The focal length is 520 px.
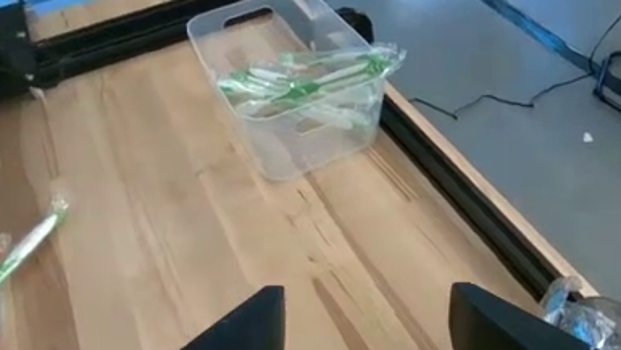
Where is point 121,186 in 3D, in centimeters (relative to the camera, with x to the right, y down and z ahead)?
(-18.1, 1.2, 50.4)

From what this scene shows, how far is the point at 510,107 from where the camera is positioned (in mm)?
1815

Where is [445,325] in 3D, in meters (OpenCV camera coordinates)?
(0.099, 0.109, 0.369)

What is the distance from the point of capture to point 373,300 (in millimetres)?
389

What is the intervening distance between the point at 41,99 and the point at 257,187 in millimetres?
314

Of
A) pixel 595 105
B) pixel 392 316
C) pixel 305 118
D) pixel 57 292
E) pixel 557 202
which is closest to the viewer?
pixel 392 316

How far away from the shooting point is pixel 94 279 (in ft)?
1.41

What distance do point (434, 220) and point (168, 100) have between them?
329 millimetres

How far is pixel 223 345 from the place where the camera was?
0.242 ft

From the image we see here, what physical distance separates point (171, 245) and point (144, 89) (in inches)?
9.56

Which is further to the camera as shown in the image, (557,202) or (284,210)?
(557,202)

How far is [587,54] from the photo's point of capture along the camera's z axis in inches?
77.67

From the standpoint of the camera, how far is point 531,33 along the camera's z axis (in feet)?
6.94

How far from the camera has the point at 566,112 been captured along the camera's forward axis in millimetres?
1762

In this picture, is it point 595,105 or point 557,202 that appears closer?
point 557,202

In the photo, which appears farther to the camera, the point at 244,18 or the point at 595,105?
the point at 595,105

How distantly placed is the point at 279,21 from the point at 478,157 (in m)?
1.16

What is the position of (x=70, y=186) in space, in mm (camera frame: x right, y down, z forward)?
(-233, 12, 511)

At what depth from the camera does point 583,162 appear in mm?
1596

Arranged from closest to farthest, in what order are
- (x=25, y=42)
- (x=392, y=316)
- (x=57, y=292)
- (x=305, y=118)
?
(x=392, y=316), (x=57, y=292), (x=305, y=118), (x=25, y=42)

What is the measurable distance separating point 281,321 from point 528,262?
13.32 inches

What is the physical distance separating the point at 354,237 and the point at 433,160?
0.344 feet

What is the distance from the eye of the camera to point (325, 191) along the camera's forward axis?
18.64 inches
